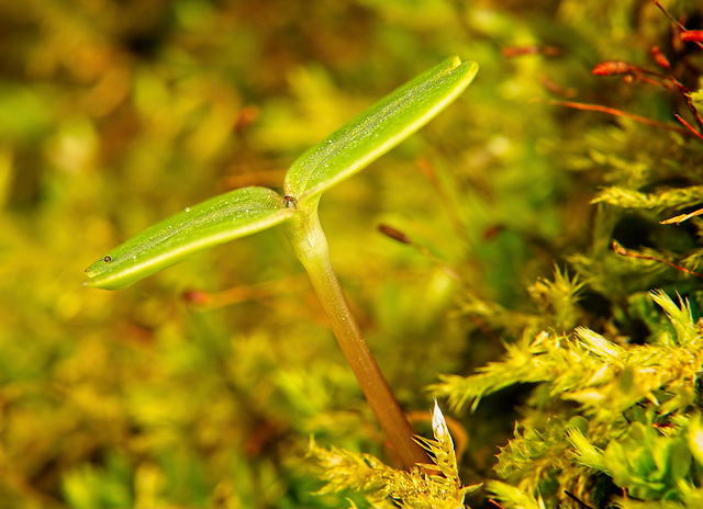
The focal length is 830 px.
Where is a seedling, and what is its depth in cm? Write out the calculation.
Pixel: (303, 225)
Endpoints: (102, 287), (475, 67)
Apparent size = √((475 − 102)² + (287 − 67)²) = 433 px
Actual size ≈ 2.0 cm
Depth = focal length × actual size ÷ apparent size = 830 × 2.0 ÷ 433 = 3.8 cm
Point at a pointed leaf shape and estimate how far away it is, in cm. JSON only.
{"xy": [189, 236], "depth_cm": 3.7}
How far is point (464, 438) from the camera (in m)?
0.047
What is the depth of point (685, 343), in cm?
4.0
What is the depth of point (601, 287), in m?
0.047
